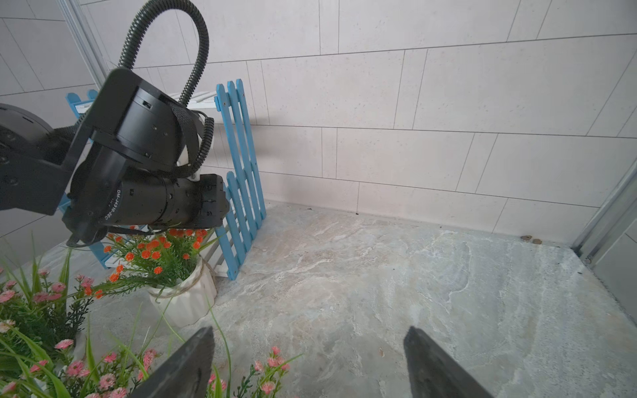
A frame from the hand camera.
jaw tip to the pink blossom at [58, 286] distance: 31.0cm
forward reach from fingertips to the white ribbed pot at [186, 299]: 18.5cm
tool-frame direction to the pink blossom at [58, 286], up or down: Down
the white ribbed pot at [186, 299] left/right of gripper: Left
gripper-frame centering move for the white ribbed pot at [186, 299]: Left by 19.0cm; down by 17.9cm
